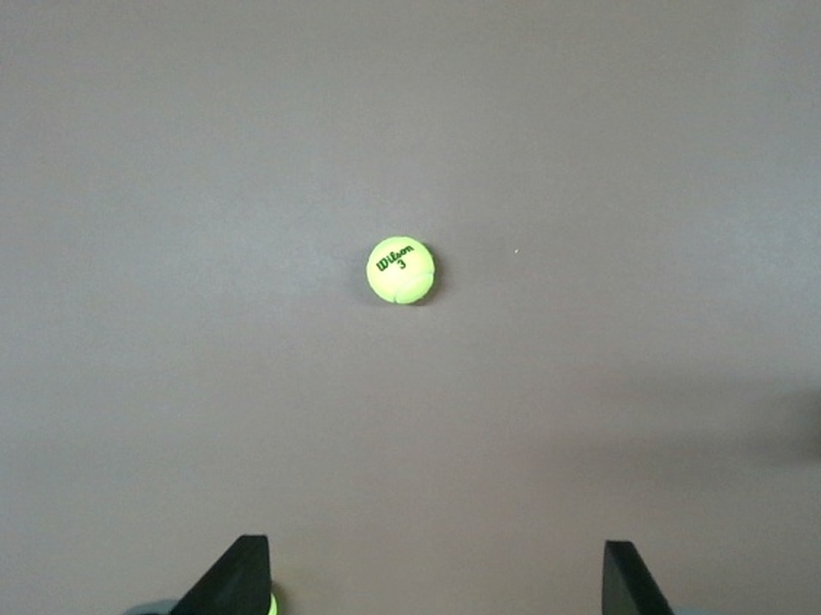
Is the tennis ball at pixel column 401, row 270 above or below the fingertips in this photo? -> Above.
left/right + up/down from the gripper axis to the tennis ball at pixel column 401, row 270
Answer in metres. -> Left 0.061 metres / up 0.113 metres.
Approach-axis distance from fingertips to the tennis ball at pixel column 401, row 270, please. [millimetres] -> 410 millimetres.
